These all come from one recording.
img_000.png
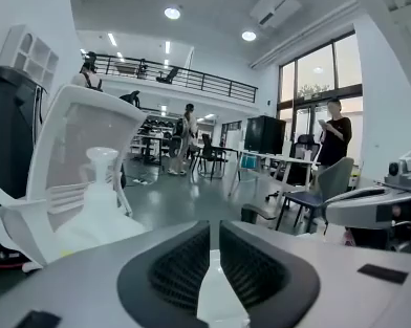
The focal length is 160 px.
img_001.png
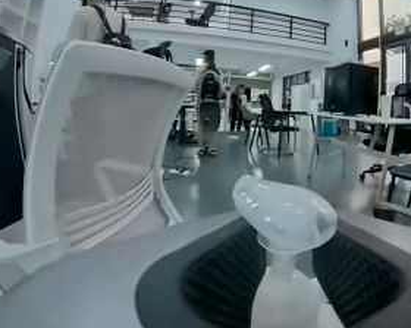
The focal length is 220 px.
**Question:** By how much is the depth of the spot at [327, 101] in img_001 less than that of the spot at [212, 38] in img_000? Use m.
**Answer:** 3.04 m

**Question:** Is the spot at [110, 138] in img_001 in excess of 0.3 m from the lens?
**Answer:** yes

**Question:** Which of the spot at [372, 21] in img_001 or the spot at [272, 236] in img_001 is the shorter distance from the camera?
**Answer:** the spot at [272, 236] in img_001

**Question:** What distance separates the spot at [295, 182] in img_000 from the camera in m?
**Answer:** 2.00 m

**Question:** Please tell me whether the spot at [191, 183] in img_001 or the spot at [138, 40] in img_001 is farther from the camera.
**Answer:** the spot at [138, 40] in img_001

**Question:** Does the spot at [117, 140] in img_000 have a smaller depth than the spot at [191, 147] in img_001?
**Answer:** yes

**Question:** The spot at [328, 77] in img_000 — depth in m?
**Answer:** 3.51 m

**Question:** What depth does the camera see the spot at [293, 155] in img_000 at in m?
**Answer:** 2.58 m

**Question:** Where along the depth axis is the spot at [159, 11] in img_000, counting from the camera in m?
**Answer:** 3.84 m

